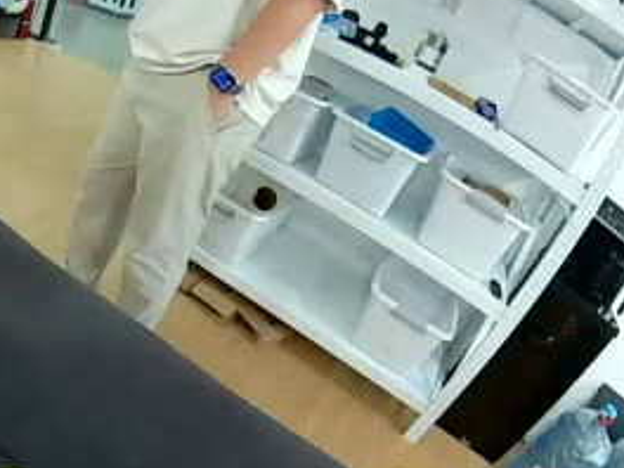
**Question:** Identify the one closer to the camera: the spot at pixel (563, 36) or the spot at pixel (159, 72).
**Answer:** spot at pixel (159, 72)

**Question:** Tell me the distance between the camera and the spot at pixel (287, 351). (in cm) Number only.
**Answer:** 167

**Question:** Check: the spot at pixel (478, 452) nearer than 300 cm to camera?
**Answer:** yep

